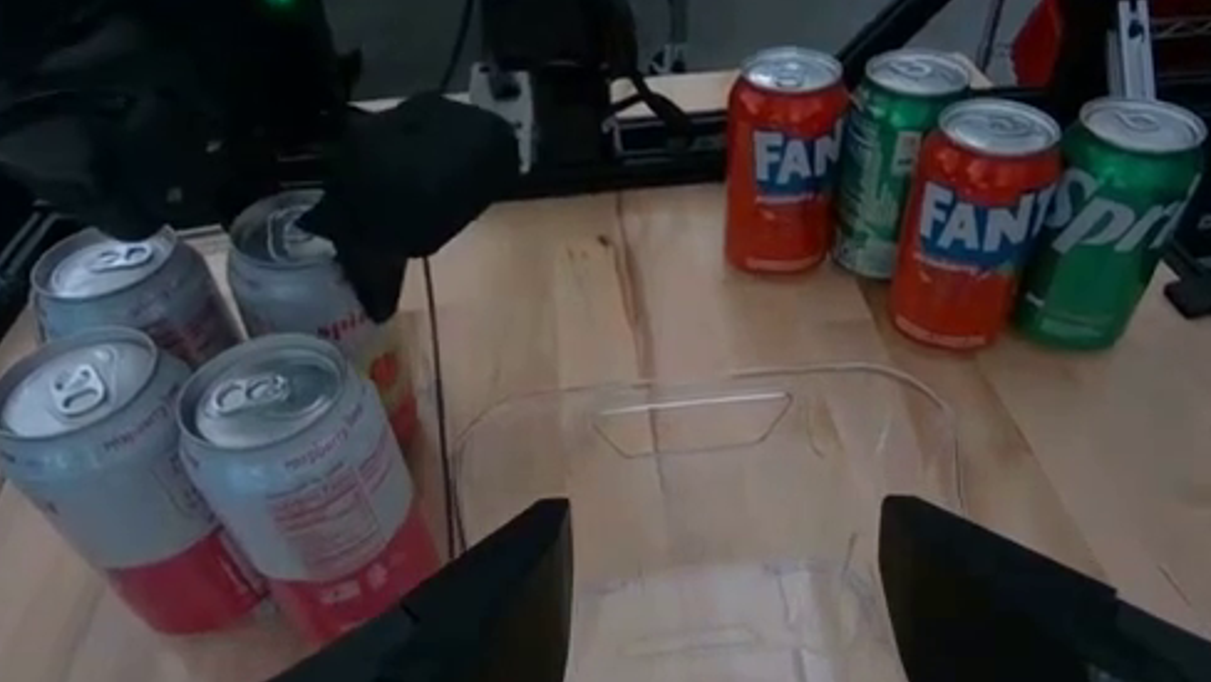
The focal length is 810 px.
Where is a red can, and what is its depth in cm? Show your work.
Pixel: (790, 93)
Endpoints: (784, 272), (789, 49)
Size in pixels = sqrt((789 - 784)^2 + (272 - 49)^2) = 223 px
Real size: about 12.6 cm
Depth = focal length * real size / size in pixels = 810 * 12.6 / 223 = 45.8 cm
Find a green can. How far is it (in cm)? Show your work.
Pixel: (1130, 142)
Endpoints: (1075, 347), (1148, 103)
Size in pixels = sqrt((1148 - 1075)^2 + (347 - 103)^2) = 255 px
Real size: about 12.6 cm
Depth = focal length * real size / size in pixels = 810 * 12.6 / 255 = 40.0 cm
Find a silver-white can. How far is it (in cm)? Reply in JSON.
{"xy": [83, 425], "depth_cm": 26.9}
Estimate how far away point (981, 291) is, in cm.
41.2
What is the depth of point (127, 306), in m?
0.30
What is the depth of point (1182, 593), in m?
0.34
